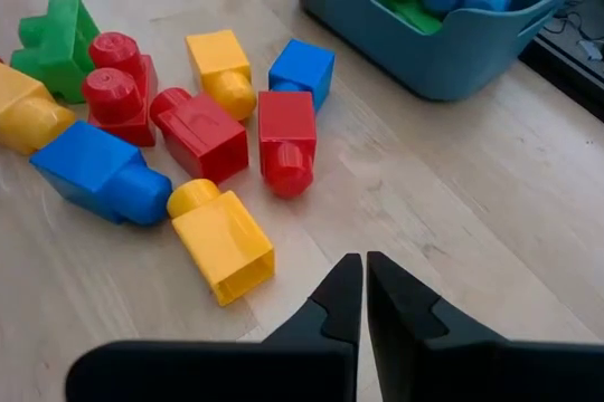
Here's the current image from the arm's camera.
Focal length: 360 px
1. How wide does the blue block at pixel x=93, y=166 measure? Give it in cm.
3.8cm
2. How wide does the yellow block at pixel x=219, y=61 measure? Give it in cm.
3.0cm
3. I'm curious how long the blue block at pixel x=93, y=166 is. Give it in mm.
62mm
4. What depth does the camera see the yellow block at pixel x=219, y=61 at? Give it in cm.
22.0cm
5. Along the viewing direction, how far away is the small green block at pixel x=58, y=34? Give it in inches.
8.4in
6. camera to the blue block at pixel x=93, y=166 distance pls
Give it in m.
0.171m
